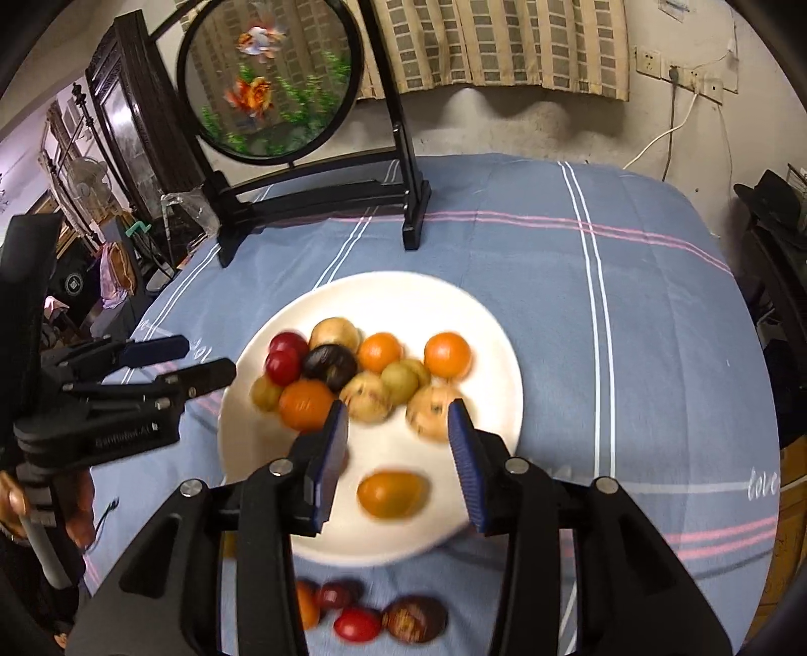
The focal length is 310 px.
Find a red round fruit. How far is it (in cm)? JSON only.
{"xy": [281, 363], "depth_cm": 23.3}
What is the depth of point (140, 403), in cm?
9.0
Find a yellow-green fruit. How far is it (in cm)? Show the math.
Position in the image: (402, 381)
Opposite edges: (393, 363), (408, 399)
Apparent span = sqrt((408 - 393)^2 + (399 - 363)^2) = 39 px
True span ≈ 2.9 cm
Distance = focal length * true span / apparent span = 310 * 2.9 / 39 = 23.1 cm
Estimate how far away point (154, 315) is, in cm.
41.4
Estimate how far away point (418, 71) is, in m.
0.618
